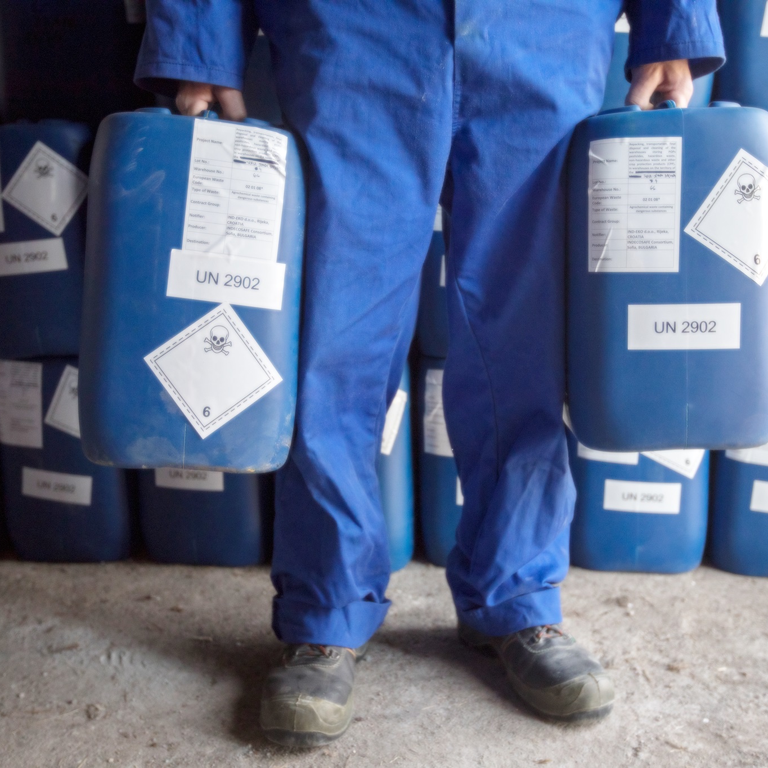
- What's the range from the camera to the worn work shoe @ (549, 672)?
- around 132.2 centimeters
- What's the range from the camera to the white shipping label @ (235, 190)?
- around 120.2 centimeters
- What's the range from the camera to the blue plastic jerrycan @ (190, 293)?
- around 118.7 centimeters
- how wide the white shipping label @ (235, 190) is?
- around 12.2 centimeters
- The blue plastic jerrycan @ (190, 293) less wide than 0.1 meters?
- no
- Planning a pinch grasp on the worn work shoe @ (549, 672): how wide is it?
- around 11.0 centimeters
